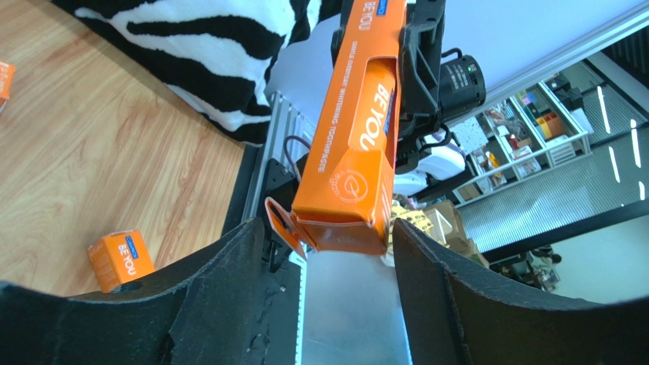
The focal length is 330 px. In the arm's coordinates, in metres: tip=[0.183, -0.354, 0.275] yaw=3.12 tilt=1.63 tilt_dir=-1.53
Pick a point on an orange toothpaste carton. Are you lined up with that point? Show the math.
Orange toothpaste carton: pixel (336, 219)
Where the gripper would land if it went straight down: (327, 227)
Offset right in the image ≈ -0.016 m, after correcting for the viewing angle (in raw pixels, the point is right of the landing spot)
Offset up in the image ≈ -0.015 m, after correcting for the viewing angle (in raw pixels, the point is above the landing spot)
Image right, in the arm's axes = (cos(yaw), sin(yaw)) = (cos(3.12), sin(3.12)) = (-1.000, 0.022)
Image up, in the arm's axes = (-sin(yaw), cos(yaw)) = (-0.022, -1.000)
Move = offset right × image right + offset up × image up = -0.016 × (-1.000, 0.022) + (-0.015) × (-0.022, -1.000) = (0.016, 0.015) m
New position = tip + move = (0.183, -0.354) + (0.016, 0.015) = (0.199, -0.339) m
Distance to move = √(0.016² + 0.015²) = 0.022 m
Lined up (within 0.02 m)? 0.022 ≥ 0.02, so no
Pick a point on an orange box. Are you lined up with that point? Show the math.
Orange box: pixel (120, 259)
Where the gripper would land if it went straight down: (327, 227)
Offset right in the image ≈ -0.019 m
Offset up in the image ≈ 0.066 m, after correcting for the viewing angle (in raw pixels, the point is below the landing spot)
Image right, in the arm's axes = (cos(yaw), sin(yaw)) = (cos(3.12), sin(3.12)) = (-1.000, 0.022)
Image up, in the arm's axes = (-sin(yaw), cos(yaw)) = (-0.022, -1.000)
Move = offset right × image right + offset up × image up = -0.019 × (-1.000, 0.022) + 0.066 × (-0.022, -1.000) = (0.018, -0.066) m
New position = tip + move = (0.183, -0.354) + (0.018, -0.066) = (0.201, -0.420) m
Distance to move = √(0.018² + (-0.066)²) = 0.068 m
Lined up (within 0.02 m)? 0.068 ≥ 0.02, so no
